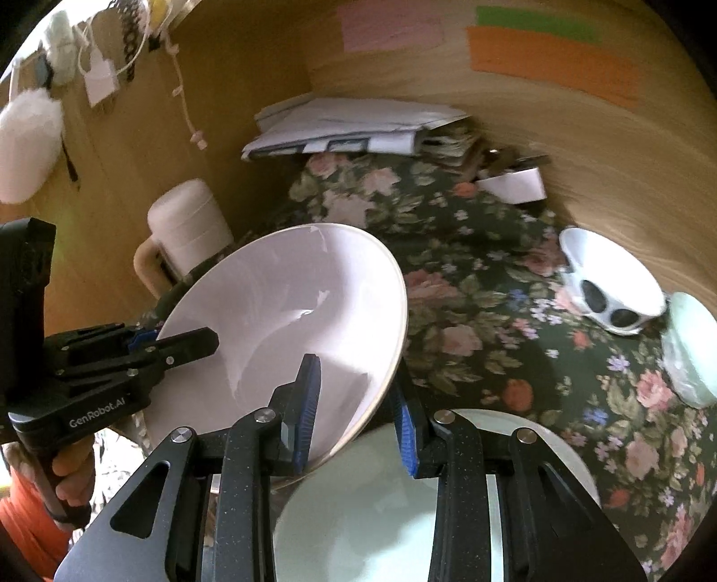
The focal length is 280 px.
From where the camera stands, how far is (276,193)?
0.375 metres

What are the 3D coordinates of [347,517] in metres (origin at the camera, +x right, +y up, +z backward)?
(-0.002, -0.137, -0.132)

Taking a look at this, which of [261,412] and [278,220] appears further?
[278,220]

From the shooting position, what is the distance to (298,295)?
0.178m

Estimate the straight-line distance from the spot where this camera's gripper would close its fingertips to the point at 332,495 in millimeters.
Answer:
82

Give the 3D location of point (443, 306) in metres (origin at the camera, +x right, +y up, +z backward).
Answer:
(0.085, -0.009, -0.247)

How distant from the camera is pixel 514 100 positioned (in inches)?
8.37

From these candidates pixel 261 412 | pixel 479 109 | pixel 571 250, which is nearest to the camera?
pixel 261 412

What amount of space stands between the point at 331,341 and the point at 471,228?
0.183 m

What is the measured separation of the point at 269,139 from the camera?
269 mm

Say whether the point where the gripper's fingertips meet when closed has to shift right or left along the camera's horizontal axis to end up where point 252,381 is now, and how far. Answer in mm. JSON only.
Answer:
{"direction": "left", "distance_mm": 63}

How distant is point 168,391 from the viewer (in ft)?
0.425

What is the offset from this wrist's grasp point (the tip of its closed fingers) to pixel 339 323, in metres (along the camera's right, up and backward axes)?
(-0.008, 0.021, -0.030)

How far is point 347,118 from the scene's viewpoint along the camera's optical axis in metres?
0.249

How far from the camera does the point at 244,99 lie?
28.0cm

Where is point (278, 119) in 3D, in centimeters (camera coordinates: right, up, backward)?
(-10.2, 25.1, -32.3)

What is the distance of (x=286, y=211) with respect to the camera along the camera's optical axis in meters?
0.327

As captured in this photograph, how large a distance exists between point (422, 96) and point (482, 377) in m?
0.332

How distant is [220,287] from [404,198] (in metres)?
0.183

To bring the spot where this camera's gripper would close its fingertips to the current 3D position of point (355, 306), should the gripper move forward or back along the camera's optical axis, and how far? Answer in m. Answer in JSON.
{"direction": "forward", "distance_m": 0.024}

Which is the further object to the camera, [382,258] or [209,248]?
[209,248]

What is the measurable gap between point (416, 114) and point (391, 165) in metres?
0.062

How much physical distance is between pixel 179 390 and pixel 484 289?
0.875 feet

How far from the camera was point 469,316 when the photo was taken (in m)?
0.233

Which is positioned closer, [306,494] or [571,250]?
[306,494]

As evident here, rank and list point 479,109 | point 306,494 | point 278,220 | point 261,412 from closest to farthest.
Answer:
point 261,412
point 306,494
point 479,109
point 278,220

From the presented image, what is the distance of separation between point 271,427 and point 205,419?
0.088 meters
